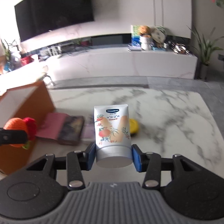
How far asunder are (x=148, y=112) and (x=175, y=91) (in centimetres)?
18.2

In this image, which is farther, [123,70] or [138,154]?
[123,70]

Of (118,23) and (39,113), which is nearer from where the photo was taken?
(39,113)

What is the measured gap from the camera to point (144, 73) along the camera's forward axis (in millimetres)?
1455

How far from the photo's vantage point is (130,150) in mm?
122

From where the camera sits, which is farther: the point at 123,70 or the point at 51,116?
the point at 123,70

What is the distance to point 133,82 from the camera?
1376mm

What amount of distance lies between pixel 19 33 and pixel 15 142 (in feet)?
6.914

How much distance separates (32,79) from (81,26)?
90.2 cm

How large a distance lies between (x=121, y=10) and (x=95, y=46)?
0.612 meters

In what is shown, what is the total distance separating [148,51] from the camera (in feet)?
4.277

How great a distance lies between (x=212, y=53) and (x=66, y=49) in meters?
2.114

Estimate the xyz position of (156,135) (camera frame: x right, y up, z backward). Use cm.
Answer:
(11.4, -6.0, -31.2)

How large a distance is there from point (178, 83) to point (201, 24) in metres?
0.954

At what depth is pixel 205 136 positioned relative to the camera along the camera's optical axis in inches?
11.22

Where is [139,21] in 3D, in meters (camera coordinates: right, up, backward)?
(0.322, 1.105, -1.254)

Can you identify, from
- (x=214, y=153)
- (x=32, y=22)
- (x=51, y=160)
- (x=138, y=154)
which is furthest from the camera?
(x=32, y=22)

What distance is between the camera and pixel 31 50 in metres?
1.610

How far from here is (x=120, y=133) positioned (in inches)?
5.10

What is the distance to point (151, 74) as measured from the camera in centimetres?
144.1

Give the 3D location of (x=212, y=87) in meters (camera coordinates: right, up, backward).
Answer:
(1.263, 0.324, -1.237)

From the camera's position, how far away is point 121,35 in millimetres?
1453

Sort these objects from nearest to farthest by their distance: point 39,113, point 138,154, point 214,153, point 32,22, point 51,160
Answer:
point 51,160 → point 138,154 → point 214,153 → point 39,113 → point 32,22
